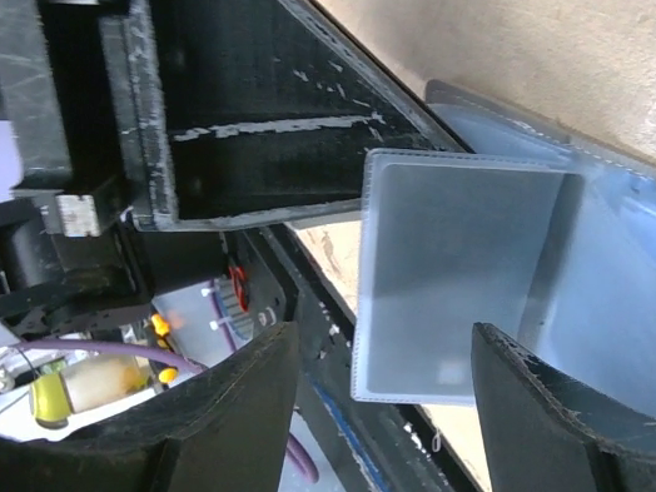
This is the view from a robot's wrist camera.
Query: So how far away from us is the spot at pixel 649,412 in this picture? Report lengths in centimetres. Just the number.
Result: 13.3
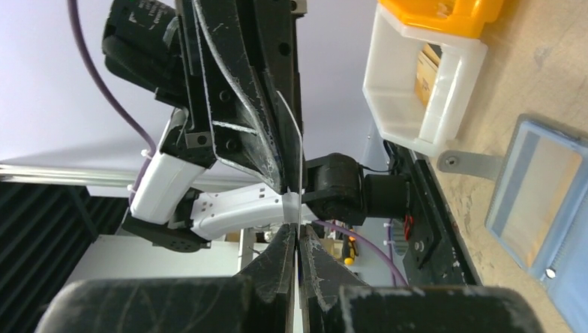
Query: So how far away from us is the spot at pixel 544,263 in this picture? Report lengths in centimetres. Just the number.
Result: 20.7
